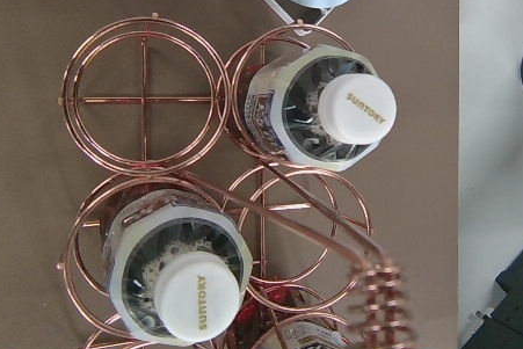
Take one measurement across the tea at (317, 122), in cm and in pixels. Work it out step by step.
Real size ~ 6.0 cm
Opposite edges: (308, 165), (333, 47)
Size in pixels = sqrt((333 - 308)**2 + (165 - 47)**2) = 121 px
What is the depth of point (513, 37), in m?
0.65
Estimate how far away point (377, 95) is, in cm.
23.6
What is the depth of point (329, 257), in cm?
45.1
